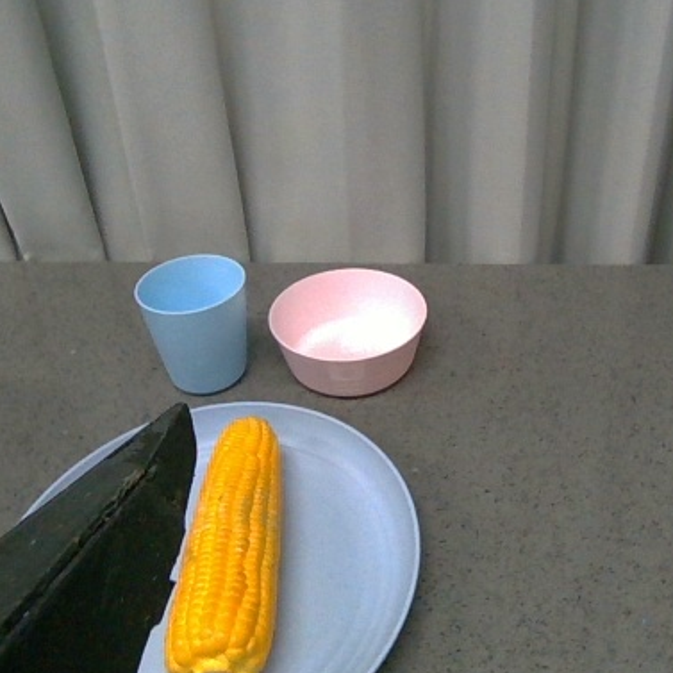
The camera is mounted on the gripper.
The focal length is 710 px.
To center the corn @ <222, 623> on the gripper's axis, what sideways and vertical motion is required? 94 mm to the left / 228 mm down.
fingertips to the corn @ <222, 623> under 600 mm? Yes.
